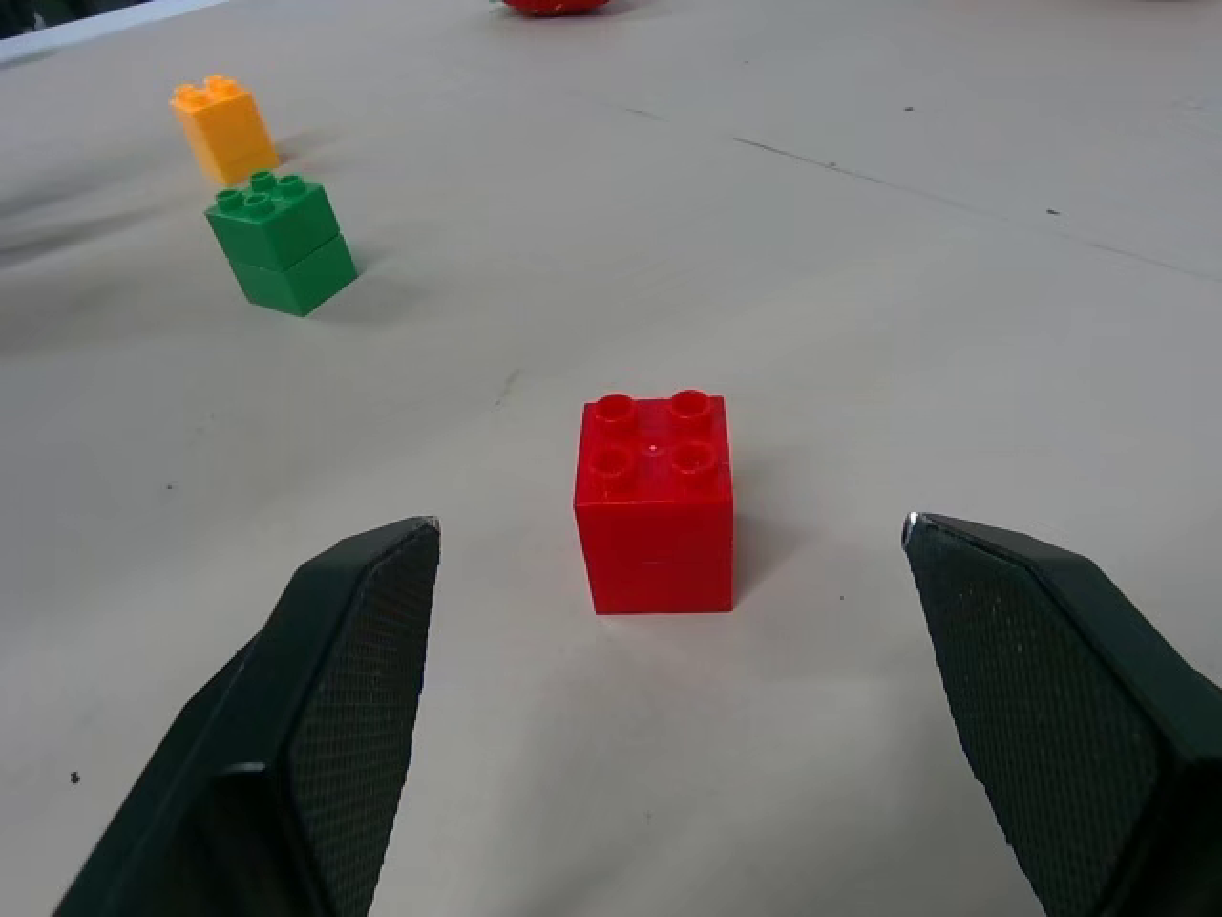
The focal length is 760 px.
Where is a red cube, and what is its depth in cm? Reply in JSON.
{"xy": [655, 501], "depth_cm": 14.0}
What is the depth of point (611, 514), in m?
0.142
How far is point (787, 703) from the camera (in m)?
0.140
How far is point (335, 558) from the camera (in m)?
0.079
